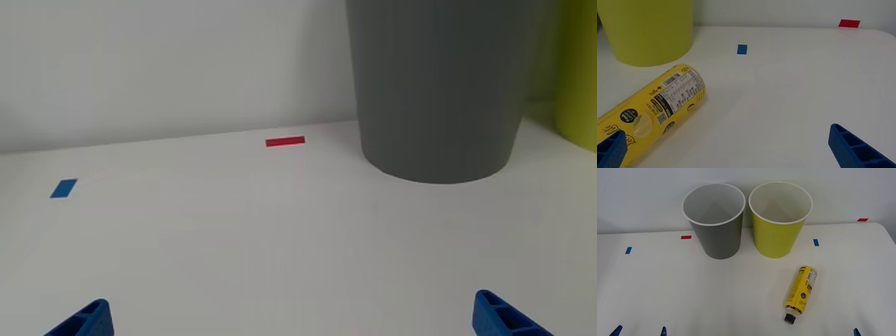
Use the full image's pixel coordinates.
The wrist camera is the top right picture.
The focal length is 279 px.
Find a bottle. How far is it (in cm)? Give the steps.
Location: (645, 111)
Endpoints: (625, 100), (656, 139)
Span in pixels = sqrt((656 - 625)**2 + (139 - 100)**2) = 50 px
True span ~ 6.0 cm
Distance = focal length * true span / span in pixels = 279 * 6.0 / 50 = 33.5 cm
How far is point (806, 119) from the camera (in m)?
0.39
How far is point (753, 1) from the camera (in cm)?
62.5
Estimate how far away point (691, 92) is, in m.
0.38
